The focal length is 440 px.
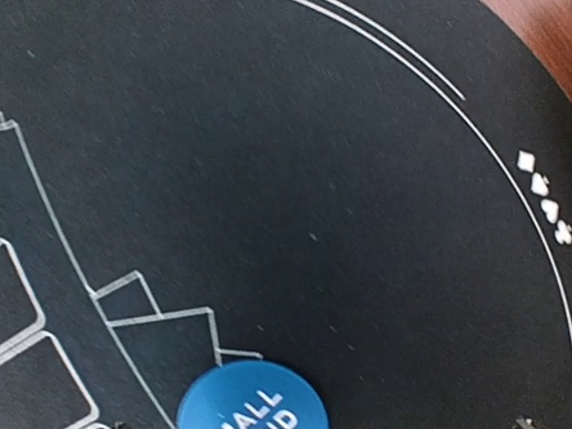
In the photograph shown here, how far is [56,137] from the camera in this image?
13.7 cm

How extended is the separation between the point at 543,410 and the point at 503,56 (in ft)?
0.48

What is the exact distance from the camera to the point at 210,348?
133 mm

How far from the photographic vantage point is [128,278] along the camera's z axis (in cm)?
13.4

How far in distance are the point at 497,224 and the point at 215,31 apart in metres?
0.12

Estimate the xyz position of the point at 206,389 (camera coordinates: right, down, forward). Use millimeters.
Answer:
(-26, 55, 129)

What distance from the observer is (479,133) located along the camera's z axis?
0.494 feet

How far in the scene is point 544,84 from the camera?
157mm

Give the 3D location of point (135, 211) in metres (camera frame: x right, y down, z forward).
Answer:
(-0.049, -0.001, 0.137)

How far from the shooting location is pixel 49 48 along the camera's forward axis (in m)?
0.14

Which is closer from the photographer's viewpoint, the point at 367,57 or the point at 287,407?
the point at 287,407

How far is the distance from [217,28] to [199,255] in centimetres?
8.0

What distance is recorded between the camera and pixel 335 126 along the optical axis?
146 millimetres

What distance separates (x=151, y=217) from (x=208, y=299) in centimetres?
3.2

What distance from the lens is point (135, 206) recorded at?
13.7 centimetres

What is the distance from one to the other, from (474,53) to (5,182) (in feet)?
0.60

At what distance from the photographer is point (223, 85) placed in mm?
144

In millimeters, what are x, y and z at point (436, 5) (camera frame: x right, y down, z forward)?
(60, -85, 157)

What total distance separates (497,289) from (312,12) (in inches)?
4.83
